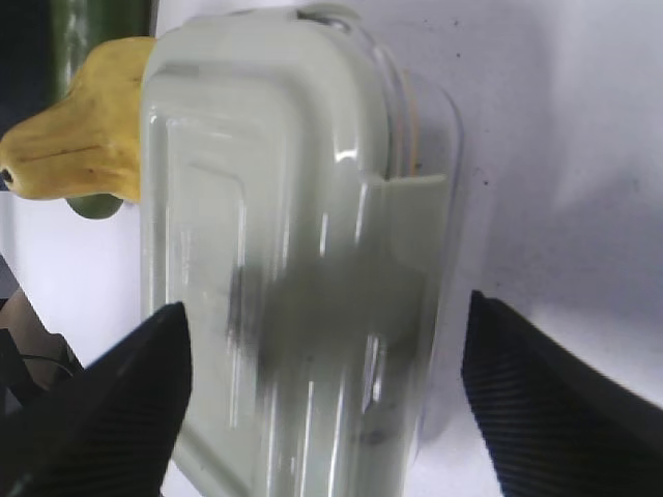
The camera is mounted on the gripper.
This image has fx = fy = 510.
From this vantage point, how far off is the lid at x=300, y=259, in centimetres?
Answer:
10.1 cm.
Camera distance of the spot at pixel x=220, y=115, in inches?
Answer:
That's 4.5 in.
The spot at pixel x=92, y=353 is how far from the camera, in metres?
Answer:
Maybe 0.416 m.
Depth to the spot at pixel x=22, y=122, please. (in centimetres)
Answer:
Roughly 18.2 cm.
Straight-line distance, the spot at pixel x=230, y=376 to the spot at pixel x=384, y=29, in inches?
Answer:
Roughly 4.4 in.
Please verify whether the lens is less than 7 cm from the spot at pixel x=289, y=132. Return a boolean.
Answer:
false
